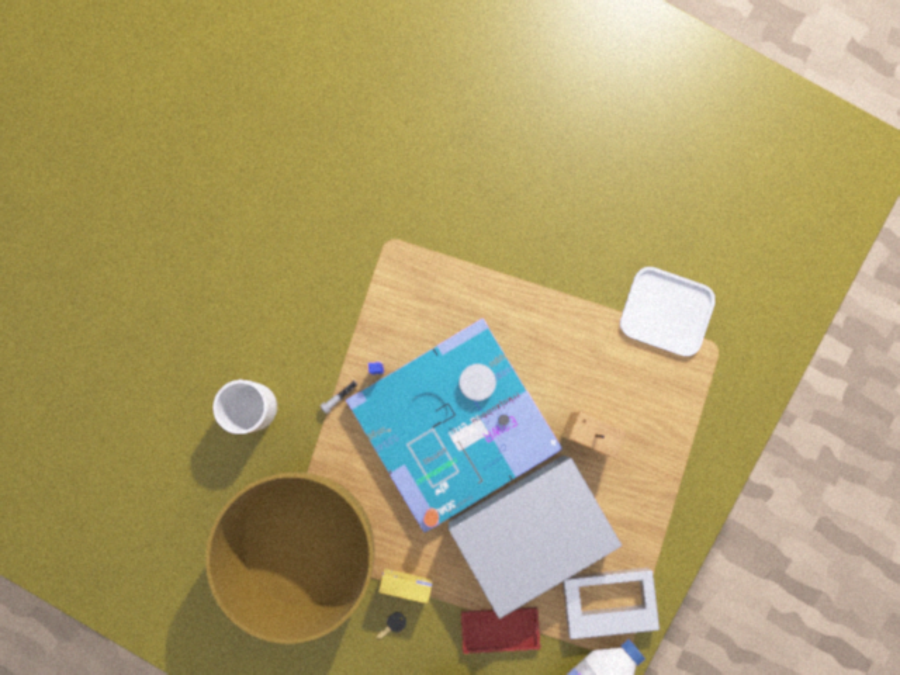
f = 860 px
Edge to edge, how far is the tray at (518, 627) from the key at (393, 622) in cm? 6.9 centimetres
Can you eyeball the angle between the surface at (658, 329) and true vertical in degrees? 90 degrees
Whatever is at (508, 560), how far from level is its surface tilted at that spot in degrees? 0 degrees
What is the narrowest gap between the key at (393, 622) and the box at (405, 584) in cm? 2.8 centimetres
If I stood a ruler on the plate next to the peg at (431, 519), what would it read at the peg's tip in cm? 3.6 centimetres
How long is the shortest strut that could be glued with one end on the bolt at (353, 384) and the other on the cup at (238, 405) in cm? 5.7 centimetres
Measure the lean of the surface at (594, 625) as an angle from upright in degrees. 90 degrees
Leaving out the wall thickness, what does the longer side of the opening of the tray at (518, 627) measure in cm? 9.0 centimetres
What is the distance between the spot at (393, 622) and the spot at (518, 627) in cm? 15.9 centimetres
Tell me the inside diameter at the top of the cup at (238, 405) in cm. 5.9 centimetres
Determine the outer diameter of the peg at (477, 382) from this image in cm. 4.5 centimetres
